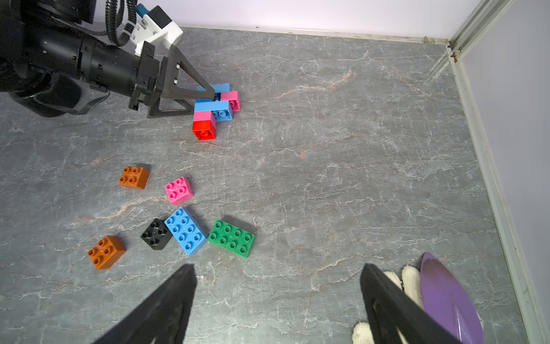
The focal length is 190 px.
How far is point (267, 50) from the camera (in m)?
0.451
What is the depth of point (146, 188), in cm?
33.5
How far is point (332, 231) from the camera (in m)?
0.301
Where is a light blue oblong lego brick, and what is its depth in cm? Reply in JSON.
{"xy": [220, 87], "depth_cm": 38.0}
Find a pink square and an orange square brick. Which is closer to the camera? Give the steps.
Pink square: at (178, 189), depth ≈ 31.1 cm
Orange square brick: at (107, 251), depth ≈ 28.1 cm
Compare the depths: 28.1 < 31.1
Closer to the camera: orange square brick
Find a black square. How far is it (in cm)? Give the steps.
Pixel: (157, 234)
Endpoints: (147, 226), (167, 242)
Apparent span = sqrt((167 - 147)^2 + (242 - 226)^2) = 26 px
Real span ≈ 3.7 cm
Depth = focal length * real span / apparent span = 190 * 3.7 / 26 = 27.0 cm
